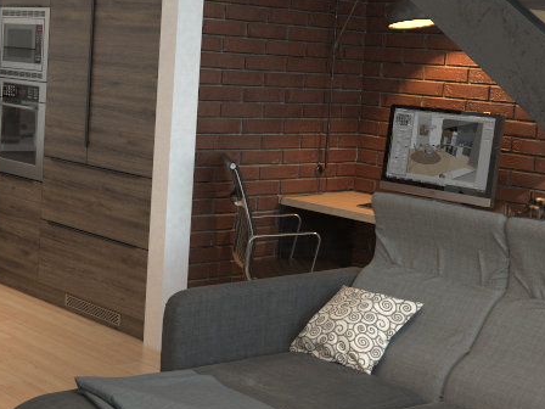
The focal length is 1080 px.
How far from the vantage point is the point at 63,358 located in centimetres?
520

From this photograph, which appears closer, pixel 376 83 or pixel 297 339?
pixel 297 339

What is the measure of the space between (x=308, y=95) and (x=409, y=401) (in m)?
2.56

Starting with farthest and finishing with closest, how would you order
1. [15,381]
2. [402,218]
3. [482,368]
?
1. [15,381]
2. [402,218]
3. [482,368]

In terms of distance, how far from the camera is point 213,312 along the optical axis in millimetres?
3889

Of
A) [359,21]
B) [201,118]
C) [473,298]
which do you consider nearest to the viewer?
[473,298]

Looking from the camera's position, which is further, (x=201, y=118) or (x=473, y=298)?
(x=201, y=118)

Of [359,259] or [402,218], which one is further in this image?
[359,259]

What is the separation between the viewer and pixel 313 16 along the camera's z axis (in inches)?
230

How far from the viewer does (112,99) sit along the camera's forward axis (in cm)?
564

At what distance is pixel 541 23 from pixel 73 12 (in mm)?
2860

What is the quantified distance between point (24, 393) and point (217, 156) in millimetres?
1569

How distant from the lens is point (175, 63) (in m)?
5.25

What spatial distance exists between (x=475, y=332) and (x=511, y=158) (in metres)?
1.79

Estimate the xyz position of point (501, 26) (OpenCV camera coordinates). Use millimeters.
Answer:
(861, -670, 4043)

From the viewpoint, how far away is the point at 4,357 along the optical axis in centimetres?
515

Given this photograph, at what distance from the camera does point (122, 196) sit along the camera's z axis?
5.61 metres

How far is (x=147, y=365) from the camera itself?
5.18 meters

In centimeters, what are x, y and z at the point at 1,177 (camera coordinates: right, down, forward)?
(-165, -17, 653)

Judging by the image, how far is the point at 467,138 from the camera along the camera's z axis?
17.9 feet

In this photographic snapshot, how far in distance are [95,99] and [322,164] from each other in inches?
51.8

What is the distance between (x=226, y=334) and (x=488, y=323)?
934mm

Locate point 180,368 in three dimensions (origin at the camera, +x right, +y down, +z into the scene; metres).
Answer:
(-0.32, 0.57, 3.82)
